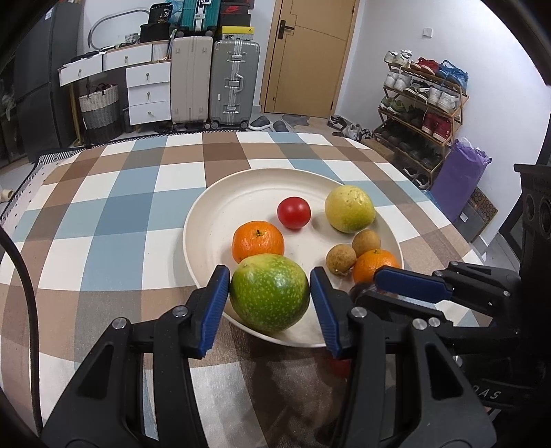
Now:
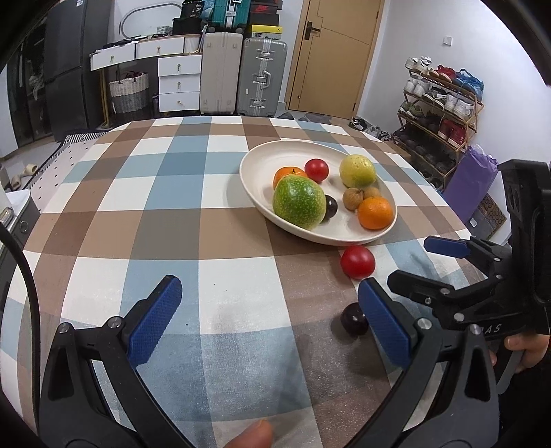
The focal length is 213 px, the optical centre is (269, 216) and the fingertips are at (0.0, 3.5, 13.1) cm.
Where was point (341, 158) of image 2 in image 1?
[326, 188]
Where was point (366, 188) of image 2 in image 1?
[362, 231]
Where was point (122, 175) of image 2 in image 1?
[61, 233]
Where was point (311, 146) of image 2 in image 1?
[288, 173]
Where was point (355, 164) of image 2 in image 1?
[348, 202]
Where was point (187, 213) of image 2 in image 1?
[126, 297]
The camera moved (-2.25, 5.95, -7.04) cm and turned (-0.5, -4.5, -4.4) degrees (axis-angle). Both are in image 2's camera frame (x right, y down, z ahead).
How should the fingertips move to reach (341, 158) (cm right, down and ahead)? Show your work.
Same point in image 1: (326, 188)
Lens distortion: too large to triangulate
Depth ≈ 31.3 cm
Right of the camera ≈ 11.2 cm
Down from the camera ≈ -9.1 cm
Offset = (right, down, depth) - fingertips = (11.2, -9.1, 31.3) - (0.0, 3.5, 13.1) = (11.2, -12.6, 18.2) cm
Would closing now pinch that exact spot? no
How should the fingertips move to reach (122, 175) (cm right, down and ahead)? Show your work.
Same point in image 1: (61, 233)
Lens distortion: too large to triangulate
Depth ≈ 24.7 cm
Right of the camera ≈ -21.0 cm
Down from the camera ≈ -5.9 cm
Offset = (right, down, depth) - fingertips = (-21.0, -5.9, 24.7) - (0.0, 3.5, 13.1) = (-21.0, -9.4, 11.6) cm
Would closing now pinch that exact spot? no
